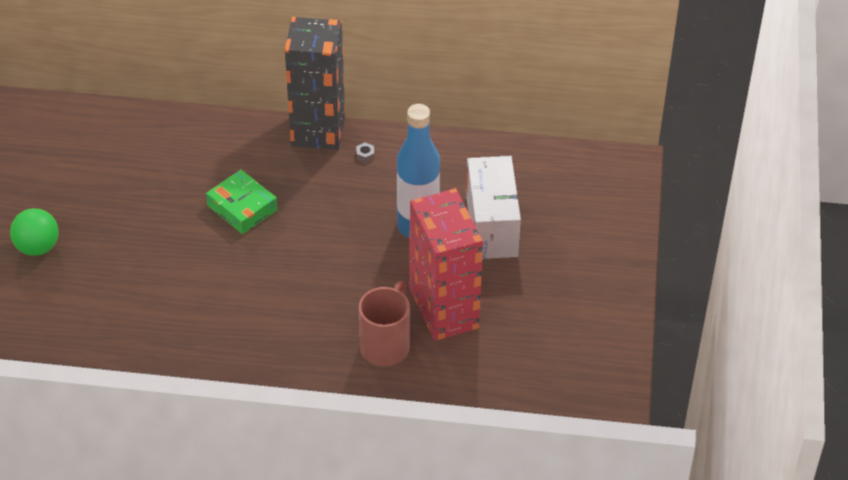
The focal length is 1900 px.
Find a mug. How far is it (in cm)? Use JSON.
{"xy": [385, 325], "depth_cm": 252.4}
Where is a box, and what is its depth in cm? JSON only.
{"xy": [315, 82], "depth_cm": 274.9}
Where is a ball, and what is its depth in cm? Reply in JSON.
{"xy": [34, 232], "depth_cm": 266.6}
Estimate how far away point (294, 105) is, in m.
2.79
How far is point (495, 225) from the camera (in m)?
2.66
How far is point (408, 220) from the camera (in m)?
2.71
